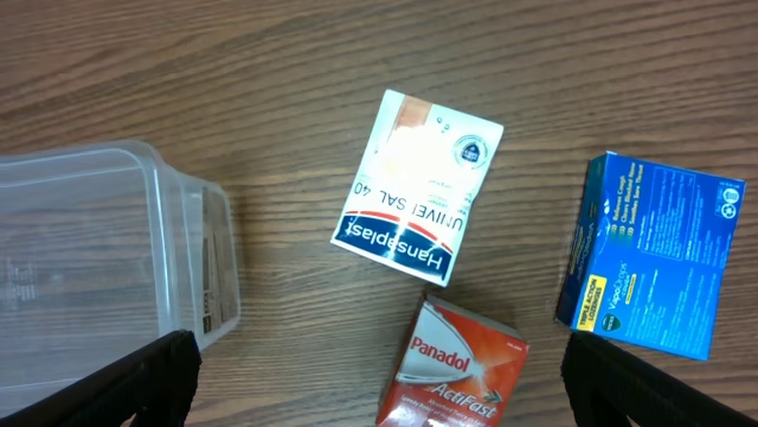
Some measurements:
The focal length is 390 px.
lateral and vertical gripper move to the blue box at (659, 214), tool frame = Right: 17.2 centimeters; down: 2.7 centimeters.
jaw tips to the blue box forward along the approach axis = 14.1 centimeters.
